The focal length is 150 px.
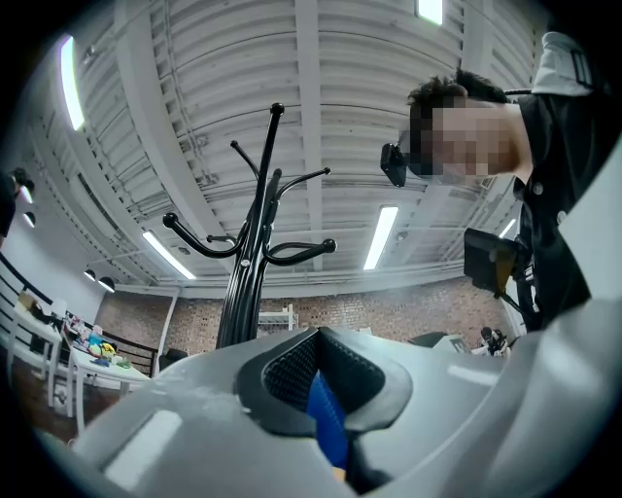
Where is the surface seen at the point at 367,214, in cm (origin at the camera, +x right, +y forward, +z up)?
(80.0, 204.7, 52.6)

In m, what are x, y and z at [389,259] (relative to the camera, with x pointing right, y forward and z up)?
(1.547, 2.793, -0.184)

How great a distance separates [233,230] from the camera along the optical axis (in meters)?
2.025

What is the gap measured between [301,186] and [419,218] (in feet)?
6.412

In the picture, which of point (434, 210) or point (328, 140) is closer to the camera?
point (328, 140)

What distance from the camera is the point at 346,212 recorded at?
199.1 cm

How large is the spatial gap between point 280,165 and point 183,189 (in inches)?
43.63

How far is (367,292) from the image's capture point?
2913mm

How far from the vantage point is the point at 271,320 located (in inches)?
87.06

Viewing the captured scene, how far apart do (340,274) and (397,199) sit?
1659 mm

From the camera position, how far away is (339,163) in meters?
1.477

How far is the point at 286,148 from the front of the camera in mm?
1302

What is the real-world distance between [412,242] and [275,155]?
2.654 metres

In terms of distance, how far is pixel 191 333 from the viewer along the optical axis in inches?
78.55

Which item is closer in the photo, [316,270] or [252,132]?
[252,132]

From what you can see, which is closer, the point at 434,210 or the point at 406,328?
the point at 434,210

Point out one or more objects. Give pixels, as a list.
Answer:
- pole [247,281]

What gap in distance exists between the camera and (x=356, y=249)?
8.366ft
